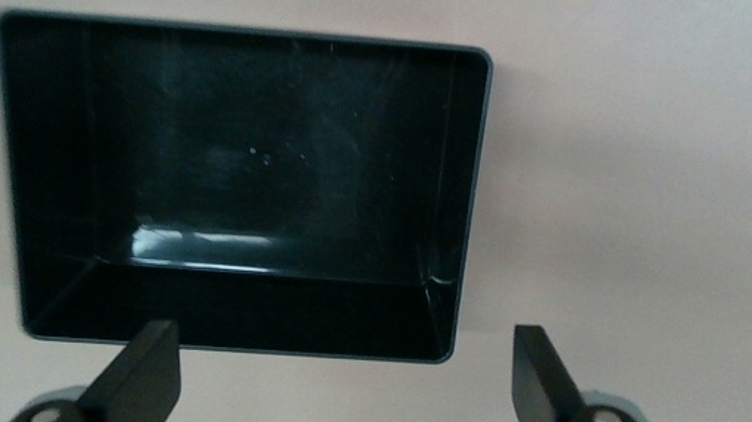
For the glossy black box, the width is 0.330 m.
